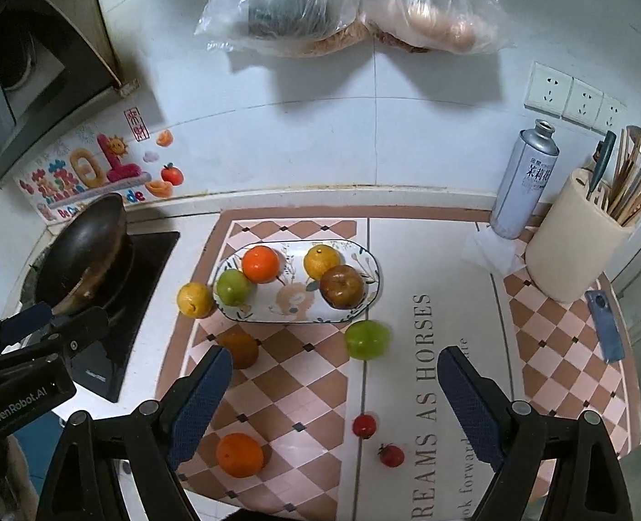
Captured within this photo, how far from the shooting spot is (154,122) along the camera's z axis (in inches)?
17.55

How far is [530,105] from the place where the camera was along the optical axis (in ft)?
1.086

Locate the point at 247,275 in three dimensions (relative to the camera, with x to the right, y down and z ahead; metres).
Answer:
(-0.120, 0.024, 0.449)

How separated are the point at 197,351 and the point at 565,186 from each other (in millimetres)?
660

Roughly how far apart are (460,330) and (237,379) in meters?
0.348

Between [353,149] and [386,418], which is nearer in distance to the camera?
[386,418]

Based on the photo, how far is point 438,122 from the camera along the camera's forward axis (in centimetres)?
41.0

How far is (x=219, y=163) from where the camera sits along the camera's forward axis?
0.533 metres

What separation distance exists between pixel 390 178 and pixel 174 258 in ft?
1.586

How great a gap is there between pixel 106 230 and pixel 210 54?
0.445 meters

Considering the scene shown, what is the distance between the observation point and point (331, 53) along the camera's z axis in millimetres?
341

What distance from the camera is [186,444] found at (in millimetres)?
66

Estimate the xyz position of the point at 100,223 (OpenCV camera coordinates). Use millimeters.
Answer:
(-525, -94, 516)

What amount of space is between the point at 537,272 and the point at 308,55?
0.514 meters

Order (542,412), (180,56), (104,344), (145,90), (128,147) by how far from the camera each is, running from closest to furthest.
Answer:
(542,412), (180,56), (145,90), (104,344), (128,147)

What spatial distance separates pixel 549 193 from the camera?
1.492 feet

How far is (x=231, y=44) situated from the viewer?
12.07 inches

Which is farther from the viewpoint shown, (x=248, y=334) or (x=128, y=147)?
(x=128, y=147)

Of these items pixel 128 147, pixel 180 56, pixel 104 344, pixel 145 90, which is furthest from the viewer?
pixel 128 147

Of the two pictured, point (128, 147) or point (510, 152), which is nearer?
point (510, 152)

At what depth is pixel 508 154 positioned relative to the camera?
1.392ft

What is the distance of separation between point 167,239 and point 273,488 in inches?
21.93

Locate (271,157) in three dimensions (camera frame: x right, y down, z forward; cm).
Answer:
(-9.5, -20.0, 51.5)
